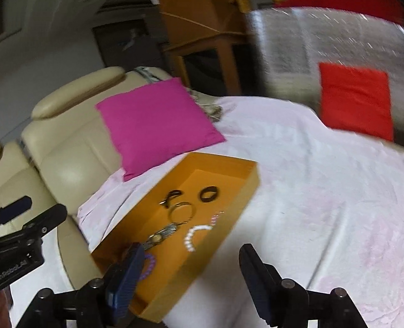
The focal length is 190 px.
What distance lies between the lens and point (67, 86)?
0.70m

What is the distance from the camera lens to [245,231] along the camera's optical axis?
343 millimetres

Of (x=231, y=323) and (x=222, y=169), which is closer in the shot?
(x=231, y=323)

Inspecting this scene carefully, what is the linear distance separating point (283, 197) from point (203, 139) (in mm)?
385

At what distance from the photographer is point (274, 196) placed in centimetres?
40.3

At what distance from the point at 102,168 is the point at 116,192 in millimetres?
136

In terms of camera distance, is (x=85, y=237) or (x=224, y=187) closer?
(x=224, y=187)

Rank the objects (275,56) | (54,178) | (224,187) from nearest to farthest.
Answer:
(224,187) < (54,178) < (275,56)

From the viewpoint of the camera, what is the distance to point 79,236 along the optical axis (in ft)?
1.64

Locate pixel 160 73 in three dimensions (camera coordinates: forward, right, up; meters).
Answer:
(1.097, -0.250, 0.586)

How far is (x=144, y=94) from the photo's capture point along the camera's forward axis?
2.339 feet

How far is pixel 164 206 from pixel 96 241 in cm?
23.4

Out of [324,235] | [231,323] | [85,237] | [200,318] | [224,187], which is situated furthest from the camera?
[85,237]

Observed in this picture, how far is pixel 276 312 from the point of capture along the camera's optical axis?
0.188 ft

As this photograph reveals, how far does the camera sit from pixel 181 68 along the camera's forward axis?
1.15 metres

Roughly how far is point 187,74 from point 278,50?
1.969 ft

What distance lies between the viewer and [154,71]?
1070 millimetres

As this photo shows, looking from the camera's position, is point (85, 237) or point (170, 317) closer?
point (170, 317)

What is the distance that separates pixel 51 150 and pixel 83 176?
0.725 feet

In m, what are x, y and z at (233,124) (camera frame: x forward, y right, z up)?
(0.782, 0.131, 0.165)

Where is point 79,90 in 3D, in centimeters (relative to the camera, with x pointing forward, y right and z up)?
(72.1, -56.5, 37.7)

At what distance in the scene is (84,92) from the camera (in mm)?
742
